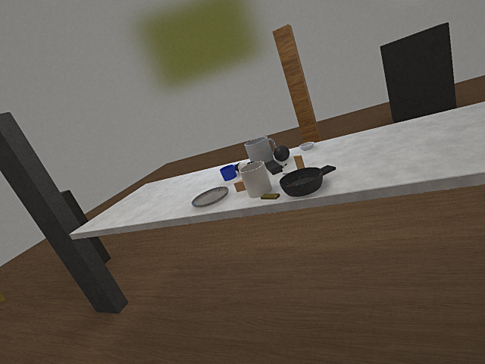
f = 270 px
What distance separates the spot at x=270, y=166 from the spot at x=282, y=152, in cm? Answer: about 9 cm
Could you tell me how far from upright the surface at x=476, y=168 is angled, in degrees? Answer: about 89°
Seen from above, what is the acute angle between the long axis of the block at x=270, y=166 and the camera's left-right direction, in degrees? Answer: about 82°
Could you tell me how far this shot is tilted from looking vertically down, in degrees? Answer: about 72°
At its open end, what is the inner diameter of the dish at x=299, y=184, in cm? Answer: about 12 cm
